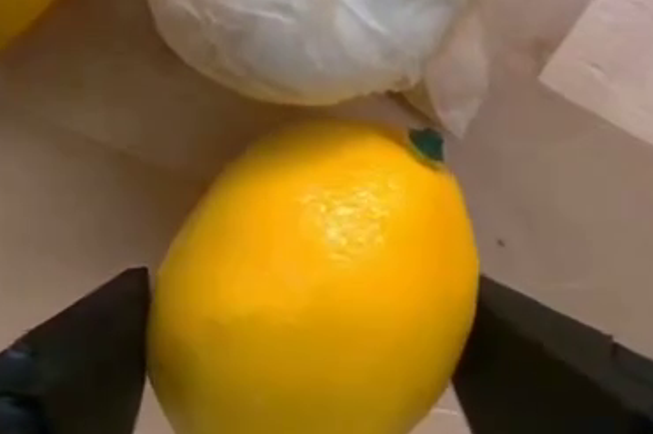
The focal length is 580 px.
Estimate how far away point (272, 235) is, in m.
0.081
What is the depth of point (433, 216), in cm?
8.5
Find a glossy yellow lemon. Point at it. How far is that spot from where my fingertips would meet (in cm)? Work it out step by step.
Where the fingertips would meet: at (312, 296), depth ~ 10.9 cm
Glossy yellow lemon: at (316, 295), depth ~ 7.9 cm
Ahead = object depth - fingertip depth = 7.9 - 10.9 = -3.0 cm
Right of the fingertips ~ -0.2 cm
Down from the fingertips ~ -0.5 cm
Total distance = sqrt(ahead**2 + right**2 + down**2) = sqrt((-3.0)**2 + (-0.2)**2 + (-0.5)**2) = 3.0 cm
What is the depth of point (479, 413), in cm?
8.7
